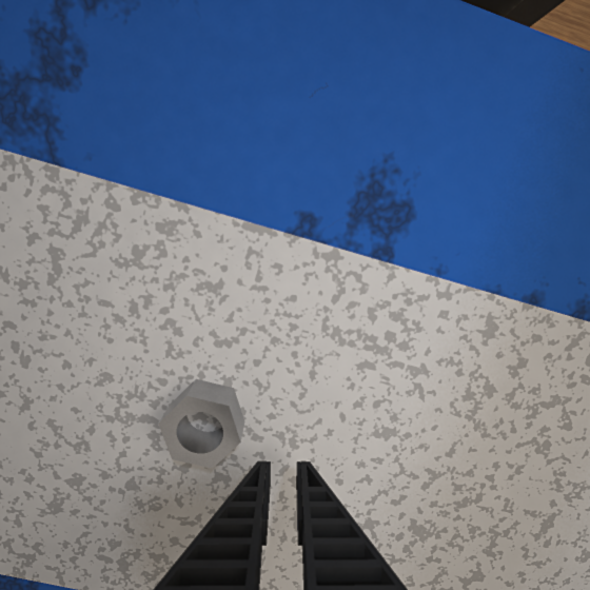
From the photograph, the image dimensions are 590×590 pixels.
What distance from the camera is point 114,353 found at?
0.173m

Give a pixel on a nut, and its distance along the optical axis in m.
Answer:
[196, 439], 0.175 m

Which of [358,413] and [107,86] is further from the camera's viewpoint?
[358,413]

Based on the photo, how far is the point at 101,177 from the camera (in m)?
0.157

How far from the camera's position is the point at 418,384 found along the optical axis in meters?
0.180

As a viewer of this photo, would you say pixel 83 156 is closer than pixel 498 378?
Yes

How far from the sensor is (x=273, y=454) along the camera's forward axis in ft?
0.612

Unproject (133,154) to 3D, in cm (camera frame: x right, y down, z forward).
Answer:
(-6.7, -5.8, 15.5)

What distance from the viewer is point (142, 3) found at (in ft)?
0.470

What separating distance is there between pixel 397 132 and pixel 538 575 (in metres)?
0.248

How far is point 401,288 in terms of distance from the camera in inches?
6.68

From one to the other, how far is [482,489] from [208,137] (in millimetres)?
217

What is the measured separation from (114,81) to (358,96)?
9.8 centimetres

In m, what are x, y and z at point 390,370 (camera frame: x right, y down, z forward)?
(0.046, 0.036, 0.178)

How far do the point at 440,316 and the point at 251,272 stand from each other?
0.090m

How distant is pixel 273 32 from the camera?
0.146 meters

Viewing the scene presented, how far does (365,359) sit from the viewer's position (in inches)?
6.96

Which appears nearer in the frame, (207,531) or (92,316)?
(207,531)
